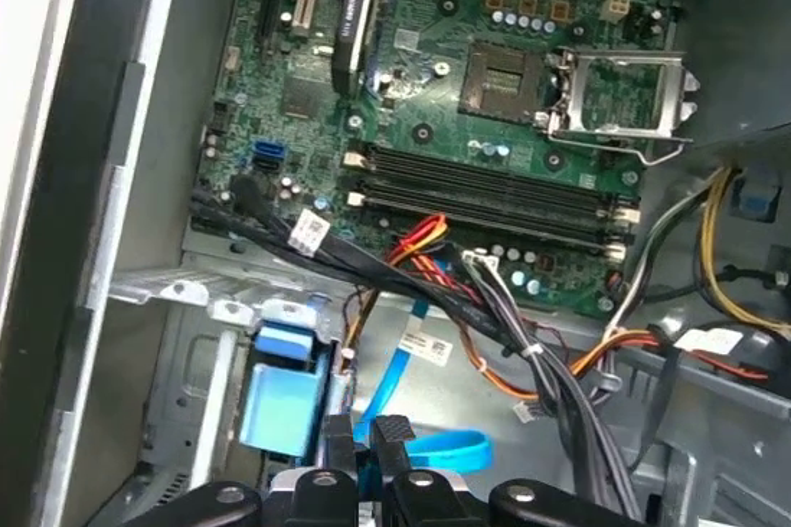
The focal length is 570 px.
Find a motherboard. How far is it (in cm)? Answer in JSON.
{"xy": [421, 10], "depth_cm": 32.6}
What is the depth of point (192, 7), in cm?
25.1
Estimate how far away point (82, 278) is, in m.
0.171
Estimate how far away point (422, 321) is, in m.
0.277
